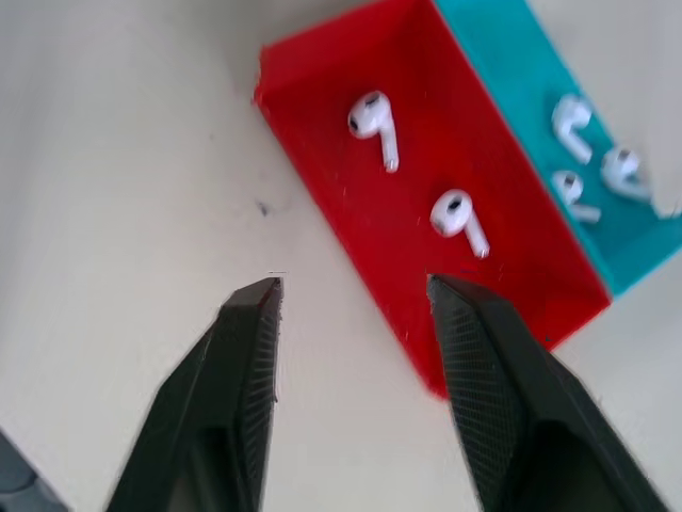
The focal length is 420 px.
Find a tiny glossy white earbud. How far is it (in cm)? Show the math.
Location: (571, 116)
Endpoints: (571, 94), (572, 155)
Size in the image = √((572 - 571)² + (155 - 94)²) = 61 px
True size ≈ 3.2 cm
Distance = focal length · true size / size in the image = 420 · 3.2 / 61 = 22.0 cm
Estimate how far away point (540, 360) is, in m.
0.064
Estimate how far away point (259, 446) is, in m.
0.069
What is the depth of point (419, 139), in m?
0.208
